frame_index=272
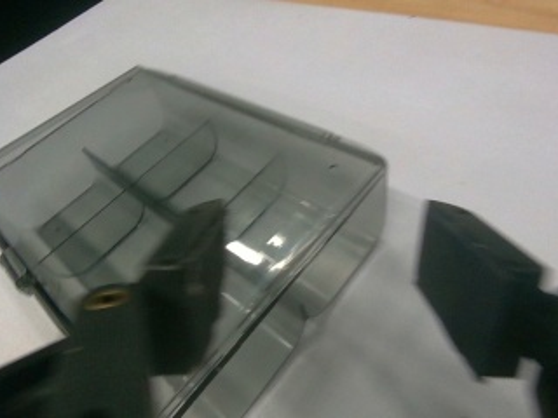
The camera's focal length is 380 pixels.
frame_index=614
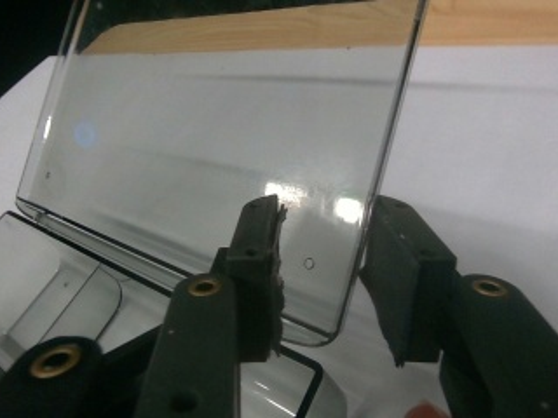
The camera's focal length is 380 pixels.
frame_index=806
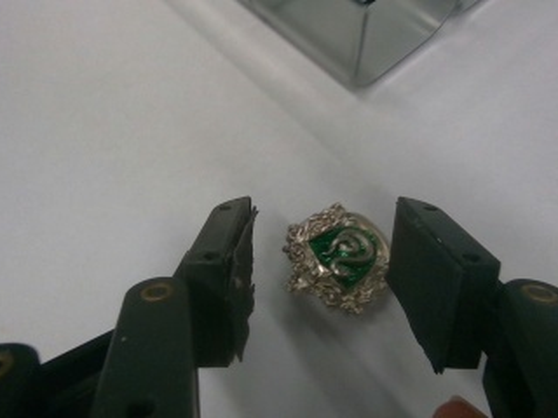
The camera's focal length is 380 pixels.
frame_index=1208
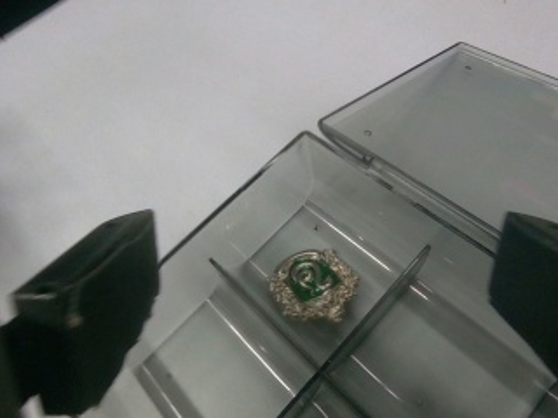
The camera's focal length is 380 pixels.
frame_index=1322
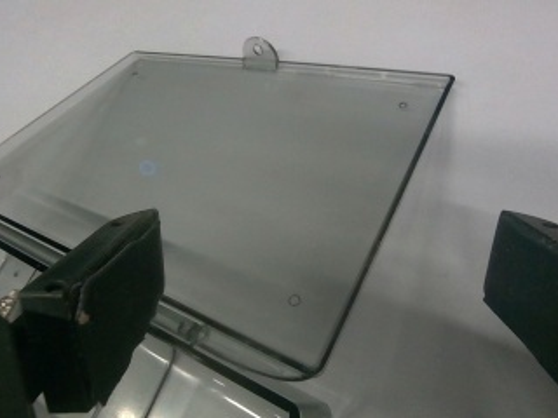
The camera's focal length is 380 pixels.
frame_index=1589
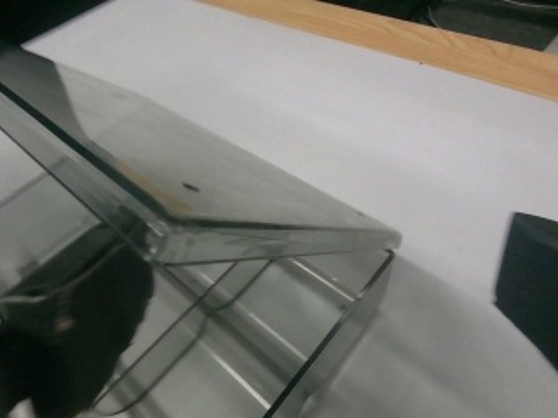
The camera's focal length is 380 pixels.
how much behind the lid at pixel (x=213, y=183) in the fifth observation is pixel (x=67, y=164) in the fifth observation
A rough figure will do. 0.04 metres
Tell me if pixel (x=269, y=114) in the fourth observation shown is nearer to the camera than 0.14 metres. No
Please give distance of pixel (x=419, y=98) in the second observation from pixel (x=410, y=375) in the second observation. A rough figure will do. 0.14 metres
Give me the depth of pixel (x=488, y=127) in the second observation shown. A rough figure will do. 0.18 metres
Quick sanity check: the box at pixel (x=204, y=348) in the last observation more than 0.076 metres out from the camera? Yes
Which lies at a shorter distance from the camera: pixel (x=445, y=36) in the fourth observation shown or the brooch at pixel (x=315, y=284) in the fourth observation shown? The brooch at pixel (x=315, y=284) in the fourth observation shown
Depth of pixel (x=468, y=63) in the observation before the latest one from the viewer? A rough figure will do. 0.15 metres
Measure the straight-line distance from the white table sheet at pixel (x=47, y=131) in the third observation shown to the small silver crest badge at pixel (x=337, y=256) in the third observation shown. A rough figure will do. 0.13 metres
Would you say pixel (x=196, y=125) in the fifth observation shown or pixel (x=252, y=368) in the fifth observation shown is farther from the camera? Pixel (x=196, y=125) in the fifth observation shown
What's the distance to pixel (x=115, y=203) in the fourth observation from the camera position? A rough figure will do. 0.21 metres
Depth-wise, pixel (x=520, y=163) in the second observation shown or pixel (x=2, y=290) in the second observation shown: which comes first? Pixel (x=520, y=163) in the second observation shown
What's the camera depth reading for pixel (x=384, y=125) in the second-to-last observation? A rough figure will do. 0.15 metres
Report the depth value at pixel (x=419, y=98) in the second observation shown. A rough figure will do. 0.20 metres
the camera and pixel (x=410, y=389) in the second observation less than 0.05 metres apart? No
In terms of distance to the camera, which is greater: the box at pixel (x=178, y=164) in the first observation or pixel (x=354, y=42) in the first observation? Pixel (x=354, y=42) in the first observation
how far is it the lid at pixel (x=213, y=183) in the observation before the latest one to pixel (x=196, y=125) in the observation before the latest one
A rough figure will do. 0.04 metres
